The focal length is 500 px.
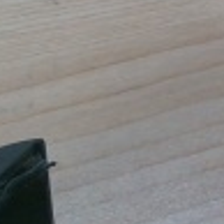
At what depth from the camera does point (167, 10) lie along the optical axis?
0.547 ft

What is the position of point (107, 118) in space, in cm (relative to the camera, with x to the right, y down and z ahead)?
(-0.1, 0.2, 14.6)

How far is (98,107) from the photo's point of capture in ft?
0.488

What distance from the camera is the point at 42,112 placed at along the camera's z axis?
15.1 cm

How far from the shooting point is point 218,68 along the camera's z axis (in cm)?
15.0

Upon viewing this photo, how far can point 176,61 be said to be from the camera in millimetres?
154

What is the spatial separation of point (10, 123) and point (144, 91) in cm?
3.9

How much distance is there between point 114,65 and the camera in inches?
6.16

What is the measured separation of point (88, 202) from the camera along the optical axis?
0.132m

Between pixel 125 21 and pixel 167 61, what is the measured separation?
0.022m

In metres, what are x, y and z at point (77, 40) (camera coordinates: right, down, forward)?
(-0.010, -0.022, 0.165)

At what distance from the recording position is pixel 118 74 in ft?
0.506

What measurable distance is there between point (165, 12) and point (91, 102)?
0.041m

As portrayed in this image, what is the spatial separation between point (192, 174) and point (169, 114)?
21mm
